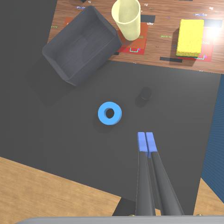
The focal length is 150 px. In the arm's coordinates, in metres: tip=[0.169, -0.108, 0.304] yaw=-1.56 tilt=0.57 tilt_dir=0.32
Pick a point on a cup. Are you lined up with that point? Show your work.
Cup: pixel (127, 15)
Where the gripper would land: (152, 130)
Offset right in the image ≈ -0.068 m
Offset up in the image ≈ 0.331 m
Image right, in the arm's axes = (cos(yaw), sin(yaw)) = (cos(-1.56), sin(-1.56)) = (0.011, -1.000)
Image up, in the arm's axes = (-sin(yaw), cos(yaw)) = (1.000, 0.011)
Move = offset right × image right + offset up × image up = -0.068 × (0.011, -1.000) + 0.331 × (1.000, 0.011) = (0.330, 0.072) m
New position = tip + move = (0.169, -0.108) + (0.330, 0.072) = (0.499, -0.036) m
Length of the move = √(0.330² + 0.072²) = 0.338 m
Lined up (within 0.02 m)? 0.338 ≥ 0.02, so no
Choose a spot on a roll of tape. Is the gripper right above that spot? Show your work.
Roll of tape: pixel (104, 110)
Where the gripper would land: (152, 130)
Offset right in the image ≈ -0.137 m
Offset up in the image ≈ 0.057 m
Image right, in the arm's axes = (cos(yaw), sin(yaw)) = (cos(-1.56), sin(-1.56)) = (0.011, -1.000)
Image up, in the arm's axes = (-sin(yaw), cos(yaw)) = (1.000, 0.011)
Move = offset right × image right + offset up × image up = -0.137 × (0.011, -1.000) + 0.057 × (1.000, 0.011) = (0.055, 0.138) m
New position = tip + move = (0.169, -0.108) + (0.055, 0.138) = (0.224, 0.030) m
Length of the move = √(0.055² + 0.138²) = 0.149 m
Lined up (within 0.02 m)? 0.149 ≥ 0.02, so no
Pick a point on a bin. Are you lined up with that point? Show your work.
Bin: pixel (82, 46)
Where the gripper would land: (152, 130)
Offset right in the image ≈ -0.224 m
Offset up in the image ≈ 0.269 m
Image right, in the arm's axes = (cos(yaw), sin(yaw)) = (cos(-1.56), sin(-1.56)) = (0.011, -1.000)
Image up, in the arm's axes = (-sin(yaw), cos(yaw)) = (1.000, 0.011)
Move = offset right × image right + offset up × image up = -0.224 × (0.011, -1.000) + 0.269 × (1.000, 0.011) = (0.267, 0.227) m
New position = tip + move = (0.169, -0.108) + (0.267, 0.227) = (0.436, 0.119) m
Length of the move = √(0.267² + 0.227²) = 0.350 m
Lined up (within 0.02 m)? 0.350 ≥ 0.02, so no
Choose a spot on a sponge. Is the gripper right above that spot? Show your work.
Sponge: pixel (190, 38)
Where the gripper would land: (152, 130)
Offset right in the image ≈ 0.105 m
Offset up in the image ≈ 0.251 m
Image right, in the arm's axes = (cos(yaw), sin(yaw)) = (cos(-1.56), sin(-1.56)) = (0.011, -1.000)
Image up, in the arm's axes = (-sin(yaw), cos(yaw)) = (1.000, 0.011)
Move = offset right × image right + offset up × image up = 0.105 × (0.011, -1.000) + 0.251 × (1.000, 0.011) = (0.252, -0.102) m
New position = tip + move = (0.169, -0.108) + (0.252, -0.102) = (0.421, -0.210) m
Length of the move = √(0.252² + (-0.102)²) = 0.272 m
Lined up (within 0.02 m)? 0.272 ≥ 0.02, so no
